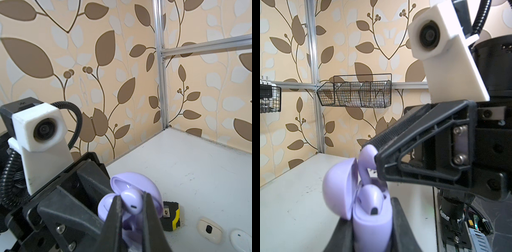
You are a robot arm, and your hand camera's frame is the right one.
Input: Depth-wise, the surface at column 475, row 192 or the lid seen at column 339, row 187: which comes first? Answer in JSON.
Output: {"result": "lid seen at column 339, row 187"}
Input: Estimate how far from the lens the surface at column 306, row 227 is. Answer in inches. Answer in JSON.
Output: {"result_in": 16.1}
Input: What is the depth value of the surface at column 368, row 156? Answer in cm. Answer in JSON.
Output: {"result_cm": 8.7}
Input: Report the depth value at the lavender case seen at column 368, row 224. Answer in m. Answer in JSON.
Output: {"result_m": 0.062}
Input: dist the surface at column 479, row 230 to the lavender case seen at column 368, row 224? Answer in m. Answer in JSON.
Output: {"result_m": 0.541}
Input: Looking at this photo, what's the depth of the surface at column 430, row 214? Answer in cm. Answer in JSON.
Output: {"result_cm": 48.9}
